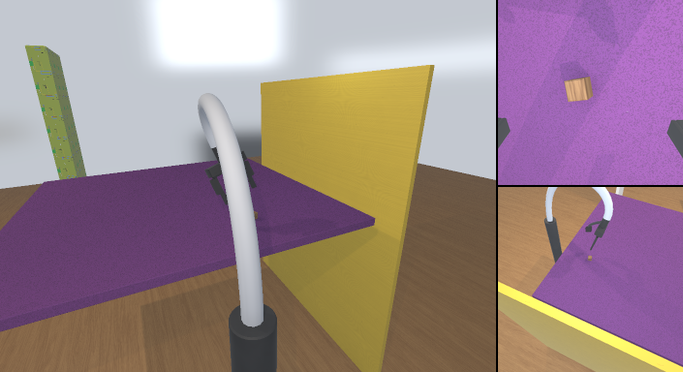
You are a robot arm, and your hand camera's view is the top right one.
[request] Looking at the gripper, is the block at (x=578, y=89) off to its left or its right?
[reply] left
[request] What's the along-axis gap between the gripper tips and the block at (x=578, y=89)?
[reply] 0.076 m
